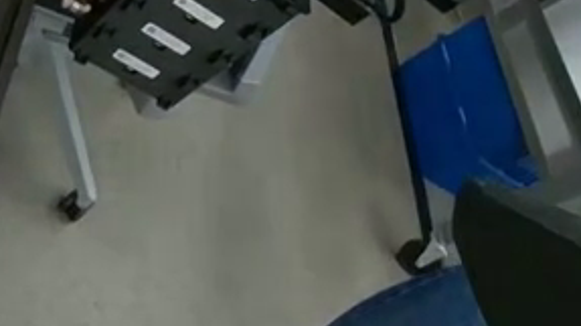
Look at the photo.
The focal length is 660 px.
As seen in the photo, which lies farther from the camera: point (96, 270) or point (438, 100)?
point (438, 100)

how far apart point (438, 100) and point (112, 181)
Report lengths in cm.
149

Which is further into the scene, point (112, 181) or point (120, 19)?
point (112, 181)

